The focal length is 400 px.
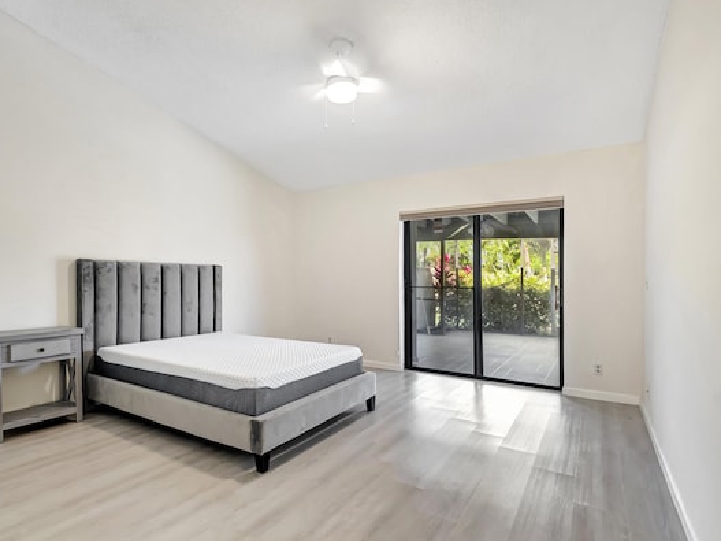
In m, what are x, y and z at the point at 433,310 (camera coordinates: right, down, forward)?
(0.89, 0.50, 5.09)

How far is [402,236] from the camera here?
5137 millimetres

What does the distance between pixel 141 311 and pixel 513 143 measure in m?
4.01

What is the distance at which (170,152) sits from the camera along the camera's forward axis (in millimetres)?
4255

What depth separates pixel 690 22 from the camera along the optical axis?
6.68 ft

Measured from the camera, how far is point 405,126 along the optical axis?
13.2 feet

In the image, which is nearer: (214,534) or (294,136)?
(214,534)

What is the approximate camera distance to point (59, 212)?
11.0 feet

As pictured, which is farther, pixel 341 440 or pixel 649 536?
pixel 341 440

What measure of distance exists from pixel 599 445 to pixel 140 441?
3.28m

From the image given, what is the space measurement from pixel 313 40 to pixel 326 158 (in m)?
1.93

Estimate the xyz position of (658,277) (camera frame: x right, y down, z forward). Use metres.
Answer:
(2.03, 0.05, 2.88)

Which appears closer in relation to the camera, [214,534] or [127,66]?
[214,534]

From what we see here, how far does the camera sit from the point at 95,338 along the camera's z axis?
3502mm

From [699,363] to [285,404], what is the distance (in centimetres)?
224

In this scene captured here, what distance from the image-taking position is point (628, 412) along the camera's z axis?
3.59 metres

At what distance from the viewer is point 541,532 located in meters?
1.93

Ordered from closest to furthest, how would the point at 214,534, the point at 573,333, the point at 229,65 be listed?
the point at 214,534, the point at 229,65, the point at 573,333

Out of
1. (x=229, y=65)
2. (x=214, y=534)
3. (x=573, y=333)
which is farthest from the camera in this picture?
(x=573, y=333)

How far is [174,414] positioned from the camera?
280 cm

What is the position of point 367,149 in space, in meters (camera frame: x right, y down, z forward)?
(0.06, -1.35, 4.56)

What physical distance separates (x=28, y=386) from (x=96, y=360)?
0.51 meters

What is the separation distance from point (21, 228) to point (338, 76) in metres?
2.82
